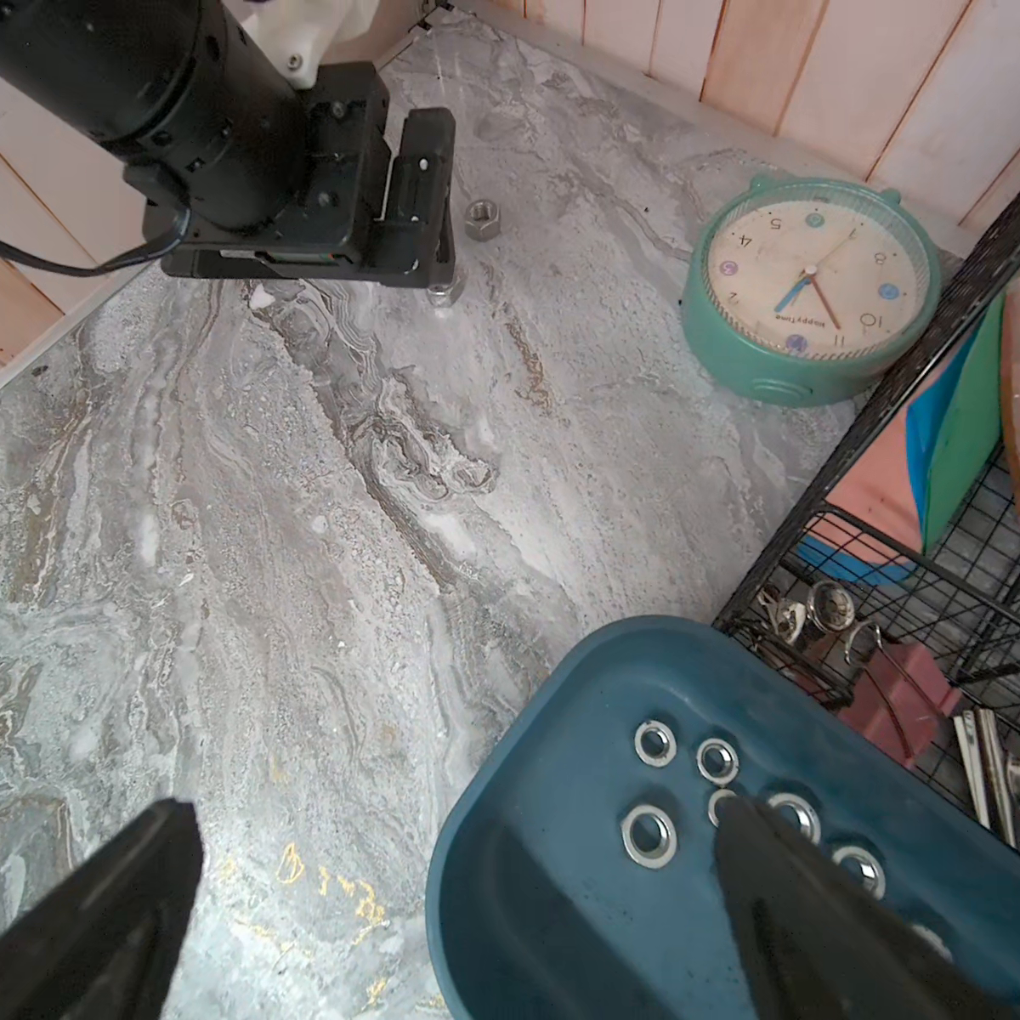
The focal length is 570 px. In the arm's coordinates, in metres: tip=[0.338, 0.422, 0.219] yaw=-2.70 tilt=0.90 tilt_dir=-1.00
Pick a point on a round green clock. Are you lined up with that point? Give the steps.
Round green clock: pixel (814, 274)
Going straight down, the gripper lands at: (532, 800)
Error right in the image ≈ 0.171 m
Error up in the image ≈ 0.249 m
Image right, in the arm's axes = (cos(yaw), sin(yaw)) = (cos(-2.70), sin(-2.70)) = (-0.904, -0.427)
Image up, in the arm's axes = (-sin(yaw), cos(yaw)) = (0.427, -0.904)
Move = error right × image right + error up × image up = 0.171 × (-0.904, -0.427) + 0.249 × (0.427, -0.904) = (-0.048, -0.298) m
Goal = tip + move = (0.338, 0.422) + (-0.048, -0.298) = (0.290, 0.124) m
Distance to move = √((-0.048)² + (-0.298)²) = 0.302 m
Lined up (within 0.02 m)? 0.302 ≥ 0.02, so no
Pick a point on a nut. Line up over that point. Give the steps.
Nut: pixel (480, 214)
Going straight down, the gripper lands at: (532, 800)
Error right in the image ≈ -0.020 m
Error up in the image ≈ 0.357 m
Image right, in the arm's axes = (cos(yaw), sin(yaw)) = (cos(-2.70), sin(-2.70)) = (-0.904, -0.427)
Image up, in the arm's axes = (-sin(yaw), cos(yaw)) = (0.427, -0.904)
Move = error right × image right + error up × image up = -0.020 × (-0.904, -0.427) + 0.357 × (0.427, -0.904) = (0.171, -0.314) m
Goal = tip + move = (0.338, 0.422) + (0.171, -0.314) = (0.509, 0.108) m
Distance to move = √(0.171² + (-0.314)²) = 0.358 m
Lined up to begin with (within 0.02 m)? 0.358 ≥ 0.02, so no
